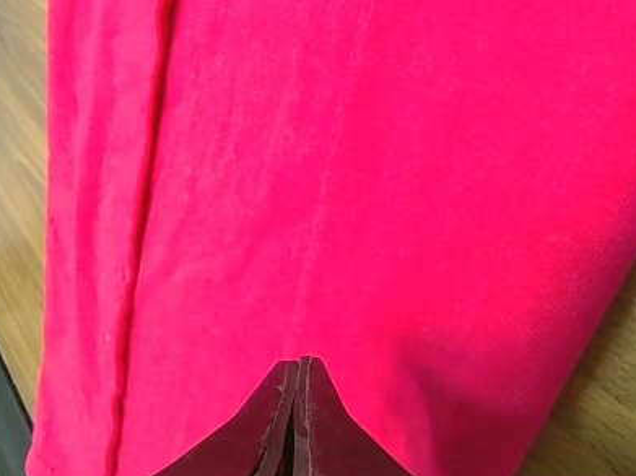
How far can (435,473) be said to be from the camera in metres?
0.153

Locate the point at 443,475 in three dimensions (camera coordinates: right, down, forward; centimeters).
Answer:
(3.0, 5.7, 15.1)

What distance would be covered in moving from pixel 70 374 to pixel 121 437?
5.7cm

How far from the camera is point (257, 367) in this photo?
210 mm

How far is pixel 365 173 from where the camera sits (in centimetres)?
16.1

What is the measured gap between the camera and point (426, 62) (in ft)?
0.466

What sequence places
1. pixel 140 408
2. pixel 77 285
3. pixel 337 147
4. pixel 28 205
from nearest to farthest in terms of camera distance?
pixel 337 147 → pixel 140 408 → pixel 77 285 → pixel 28 205

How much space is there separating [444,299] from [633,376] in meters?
0.043

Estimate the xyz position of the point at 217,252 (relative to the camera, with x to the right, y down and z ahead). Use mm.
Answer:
(-35, 5, 225)

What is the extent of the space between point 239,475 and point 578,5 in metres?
0.096

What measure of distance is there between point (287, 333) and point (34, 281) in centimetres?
27.0

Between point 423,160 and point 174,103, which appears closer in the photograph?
point 423,160

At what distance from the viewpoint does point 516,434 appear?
13.4 cm

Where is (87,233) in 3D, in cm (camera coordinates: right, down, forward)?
(-11.0, -0.2, 30.9)

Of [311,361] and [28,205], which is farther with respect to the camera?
[28,205]

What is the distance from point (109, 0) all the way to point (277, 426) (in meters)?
0.217

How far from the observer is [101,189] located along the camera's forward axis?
294 millimetres

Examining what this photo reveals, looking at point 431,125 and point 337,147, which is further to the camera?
point 337,147

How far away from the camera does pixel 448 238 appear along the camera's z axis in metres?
0.142

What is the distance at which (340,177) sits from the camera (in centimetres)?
16.8

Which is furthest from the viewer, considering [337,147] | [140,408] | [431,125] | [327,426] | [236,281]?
[140,408]

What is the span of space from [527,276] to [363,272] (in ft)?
0.162

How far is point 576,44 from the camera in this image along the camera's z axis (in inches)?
4.51
